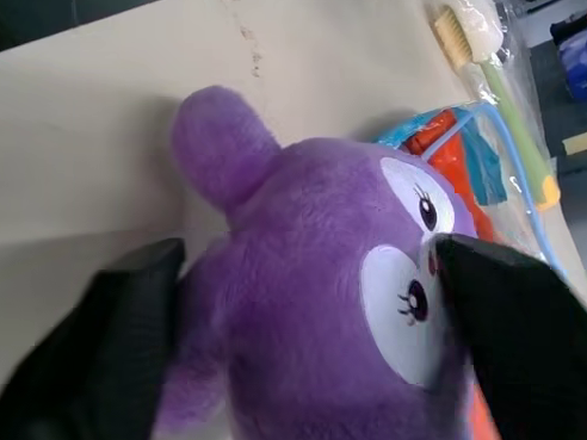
(1) Which is the closer of the two, the point at [229, 316] or the point at [458, 125]?
Solution: point at [229, 316]
(2) What's the distance from my viewpoint to the point at [11, 198]? Measure in mm. Leave out the unit.
Solution: 104
(3) camera to the point at [440, 1] distance pls
Measure in mm. Leave out the unit.
Solution: 399
(4) I'd like the distance from the camera to the point at [199, 42]. Measure in mm. Leave out the unit.
Solution: 170
(5) What's the distance to the point at [387, 327] from the camera position? Measure in mm. Leave out the unit.
Solution: 85
